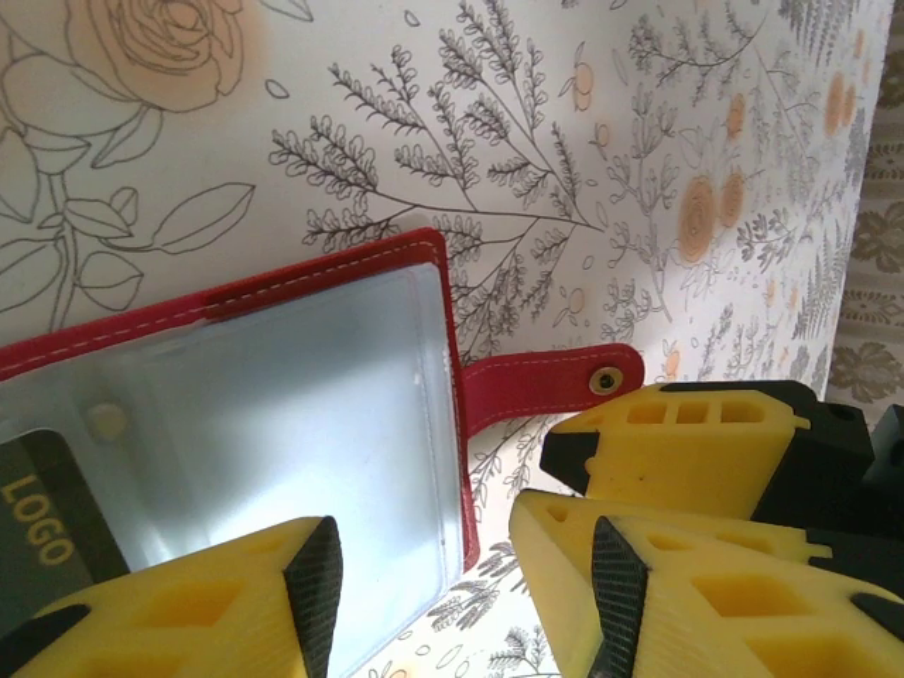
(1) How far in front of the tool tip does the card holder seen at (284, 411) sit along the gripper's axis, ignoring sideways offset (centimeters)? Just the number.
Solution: 2.2
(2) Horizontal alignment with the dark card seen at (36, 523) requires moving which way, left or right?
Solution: left
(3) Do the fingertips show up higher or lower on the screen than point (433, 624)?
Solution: higher
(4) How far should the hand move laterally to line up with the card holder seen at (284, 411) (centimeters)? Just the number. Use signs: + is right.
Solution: -3.6
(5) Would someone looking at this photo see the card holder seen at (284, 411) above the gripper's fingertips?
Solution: yes
